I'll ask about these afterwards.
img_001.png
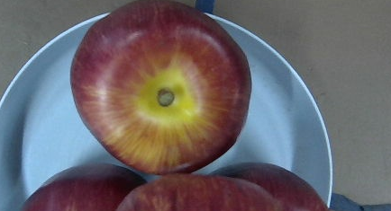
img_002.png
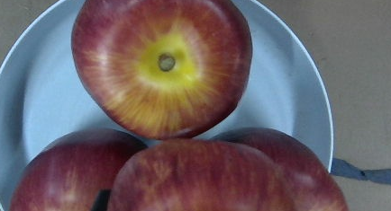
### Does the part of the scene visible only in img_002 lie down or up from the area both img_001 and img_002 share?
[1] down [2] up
1

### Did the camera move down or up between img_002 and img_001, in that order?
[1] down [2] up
2

